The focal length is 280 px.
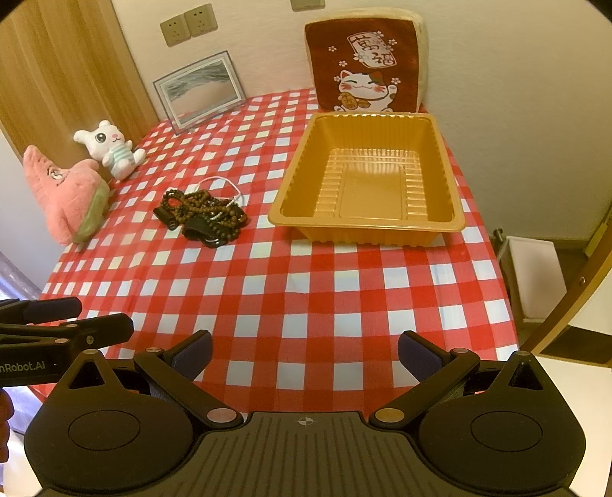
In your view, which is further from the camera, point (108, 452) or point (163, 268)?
point (163, 268)

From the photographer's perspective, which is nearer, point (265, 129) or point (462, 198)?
point (462, 198)

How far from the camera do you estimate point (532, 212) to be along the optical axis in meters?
0.94

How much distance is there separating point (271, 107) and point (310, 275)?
53.9 cm

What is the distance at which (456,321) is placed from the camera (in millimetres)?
256

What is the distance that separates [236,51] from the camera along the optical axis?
2.010 feet

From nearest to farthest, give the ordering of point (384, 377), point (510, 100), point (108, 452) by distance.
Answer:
point (108, 452), point (384, 377), point (510, 100)

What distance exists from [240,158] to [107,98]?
496mm

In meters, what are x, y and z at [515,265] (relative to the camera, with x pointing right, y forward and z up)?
(0.676, 0.741, -0.005)

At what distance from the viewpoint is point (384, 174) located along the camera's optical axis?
41.4cm

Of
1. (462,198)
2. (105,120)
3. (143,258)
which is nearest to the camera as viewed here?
(462,198)

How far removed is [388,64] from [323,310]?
18.92 inches

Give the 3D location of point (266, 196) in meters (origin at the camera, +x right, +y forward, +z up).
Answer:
(-0.062, 0.437, 0.106)

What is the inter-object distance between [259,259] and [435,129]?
0.32 meters

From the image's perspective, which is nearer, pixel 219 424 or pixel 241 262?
pixel 219 424

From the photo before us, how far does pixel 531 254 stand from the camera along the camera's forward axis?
0.75 metres

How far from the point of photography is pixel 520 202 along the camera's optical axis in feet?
2.99

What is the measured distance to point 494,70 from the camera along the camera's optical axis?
1.787 ft

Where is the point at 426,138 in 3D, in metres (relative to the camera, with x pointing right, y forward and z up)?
(0.194, 0.398, 0.203)

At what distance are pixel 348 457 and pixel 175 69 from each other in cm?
96.4

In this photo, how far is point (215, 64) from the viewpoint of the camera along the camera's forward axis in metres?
0.60

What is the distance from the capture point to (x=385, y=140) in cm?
44.0

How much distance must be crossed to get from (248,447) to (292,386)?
220 mm
